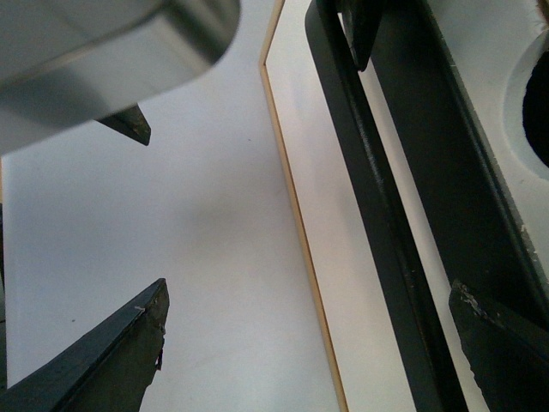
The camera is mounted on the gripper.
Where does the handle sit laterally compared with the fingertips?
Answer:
right by 0.021 m
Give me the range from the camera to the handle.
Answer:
0.095 m
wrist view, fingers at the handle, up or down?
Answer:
up
